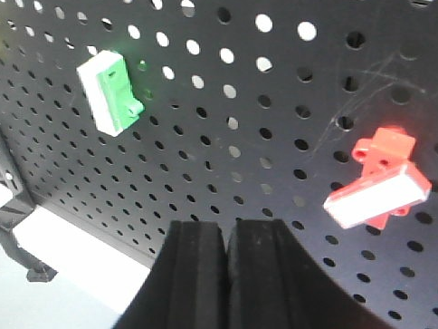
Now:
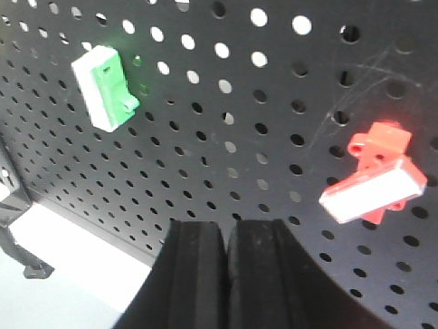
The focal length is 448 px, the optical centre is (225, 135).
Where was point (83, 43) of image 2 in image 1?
[89, 48]
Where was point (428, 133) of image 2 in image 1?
[433, 139]
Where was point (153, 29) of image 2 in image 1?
[158, 34]
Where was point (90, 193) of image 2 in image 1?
[94, 197]
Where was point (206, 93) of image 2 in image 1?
[211, 98]
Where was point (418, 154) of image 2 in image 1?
[423, 160]
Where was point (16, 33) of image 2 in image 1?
[22, 38]
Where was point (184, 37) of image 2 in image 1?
[189, 42]
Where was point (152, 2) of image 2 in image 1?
[158, 7]
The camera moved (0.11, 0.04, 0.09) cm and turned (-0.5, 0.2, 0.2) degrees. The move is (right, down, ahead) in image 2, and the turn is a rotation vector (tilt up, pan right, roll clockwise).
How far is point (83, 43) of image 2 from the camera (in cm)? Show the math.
Match in image 1: (89, 48)
Lens distortion: small
Corrected for the turn = (89, 48) rotated by (0.5, -0.2, -0.2) degrees = (87, 44)
Disparity in x = 87 - 83 = 4 px, too small to triangulate
Depth by eye ≈ 23.1 cm
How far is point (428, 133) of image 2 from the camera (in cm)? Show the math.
Match in image 1: (433, 139)
Lens distortion: small
Corrected for the turn = (433, 139) rotated by (0.5, -0.2, -0.2) degrees = (431, 134)
Disparity in x = 431 - 428 = 3 px, too small to triangulate
Depth by eye ≈ 15.5 cm
